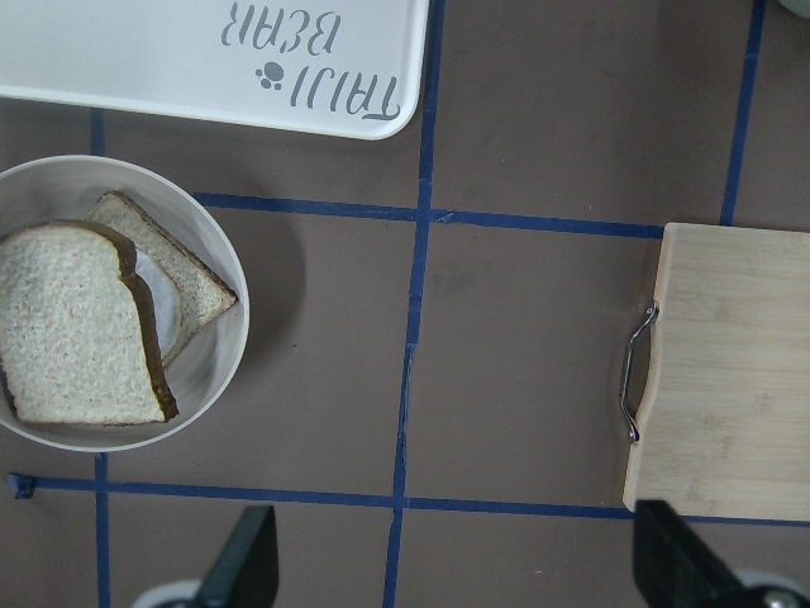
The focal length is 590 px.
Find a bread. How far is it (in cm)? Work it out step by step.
Location: (80, 354)
Endpoints: (88, 223), (88, 423)
Size in the image = 423 - 223 = 200 px
Physical size: about 12.8 cm
Depth = focal length * physical size / size in the image = 590 * 12.8 / 200 = 37.8 cm
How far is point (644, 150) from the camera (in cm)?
44.5
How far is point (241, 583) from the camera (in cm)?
11.5
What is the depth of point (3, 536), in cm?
48.7
